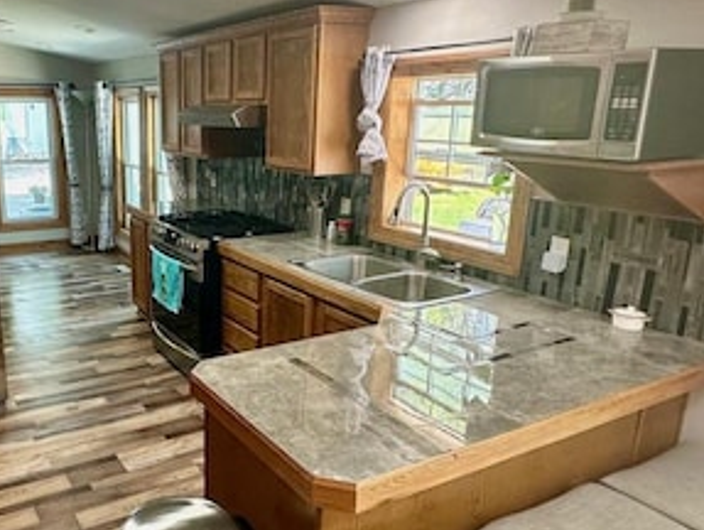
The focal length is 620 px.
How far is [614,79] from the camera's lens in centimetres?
195

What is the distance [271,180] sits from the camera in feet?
14.2

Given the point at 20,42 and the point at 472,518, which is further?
the point at 20,42

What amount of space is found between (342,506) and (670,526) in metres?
0.98

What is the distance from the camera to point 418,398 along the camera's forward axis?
1754mm

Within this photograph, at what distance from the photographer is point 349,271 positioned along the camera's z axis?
3.46m

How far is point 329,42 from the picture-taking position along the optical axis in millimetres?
3290

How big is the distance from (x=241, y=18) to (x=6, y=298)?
130 inches

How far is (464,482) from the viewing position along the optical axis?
1.80 metres

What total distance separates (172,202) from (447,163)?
301 centimetres

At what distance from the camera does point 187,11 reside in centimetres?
370

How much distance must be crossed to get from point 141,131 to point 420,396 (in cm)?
566

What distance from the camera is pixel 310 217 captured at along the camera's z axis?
3935 millimetres

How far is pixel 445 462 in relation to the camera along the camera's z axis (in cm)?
148

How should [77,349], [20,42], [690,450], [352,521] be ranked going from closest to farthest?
[352,521] → [690,450] → [77,349] → [20,42]

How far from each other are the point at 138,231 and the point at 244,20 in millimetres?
1801

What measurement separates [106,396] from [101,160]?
404cm

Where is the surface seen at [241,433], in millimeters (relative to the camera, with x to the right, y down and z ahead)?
(-298, 431, 1552)

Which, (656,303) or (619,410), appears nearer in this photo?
(619,410)

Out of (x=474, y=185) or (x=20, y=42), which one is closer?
(x=474, y=185)

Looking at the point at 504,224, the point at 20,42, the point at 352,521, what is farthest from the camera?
the point at 20,42

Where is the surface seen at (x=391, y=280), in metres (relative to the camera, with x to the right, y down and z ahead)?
(0.14, 0.08, 3.28)

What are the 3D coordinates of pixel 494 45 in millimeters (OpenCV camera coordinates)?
(551, -949, 2939)
